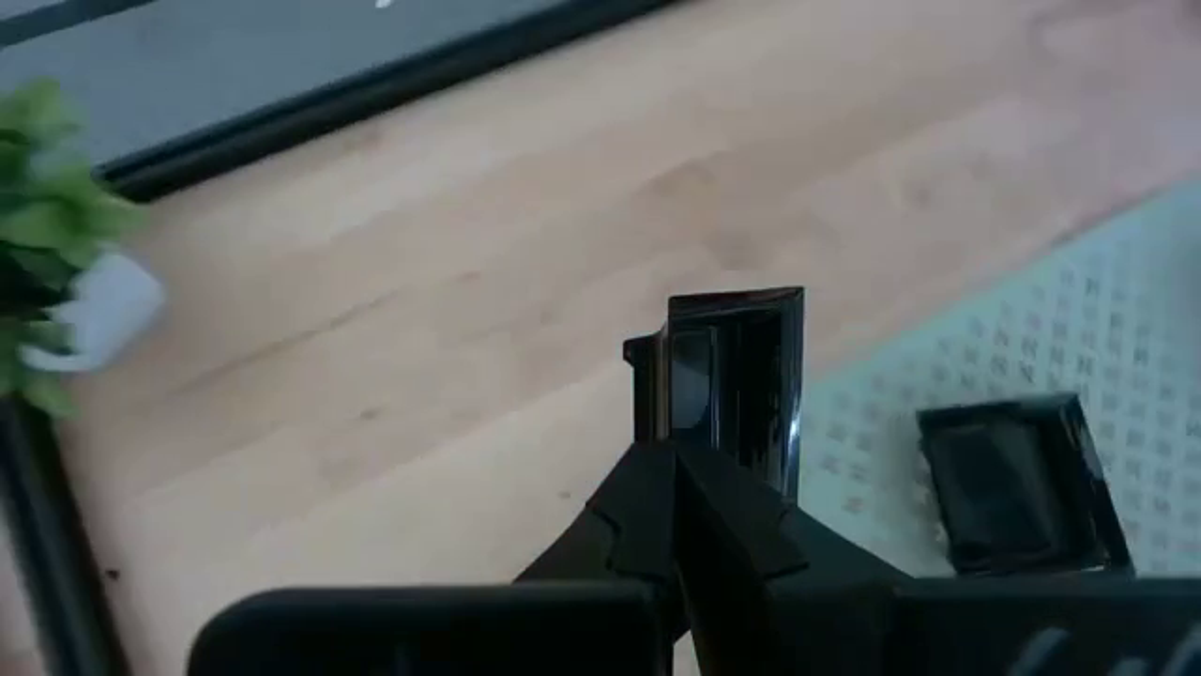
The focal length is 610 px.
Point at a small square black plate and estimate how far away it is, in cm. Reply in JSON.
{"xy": [1006, 449], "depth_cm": 21.6}
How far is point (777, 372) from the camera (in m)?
0.115
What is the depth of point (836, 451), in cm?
21.7
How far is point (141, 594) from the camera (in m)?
0.301
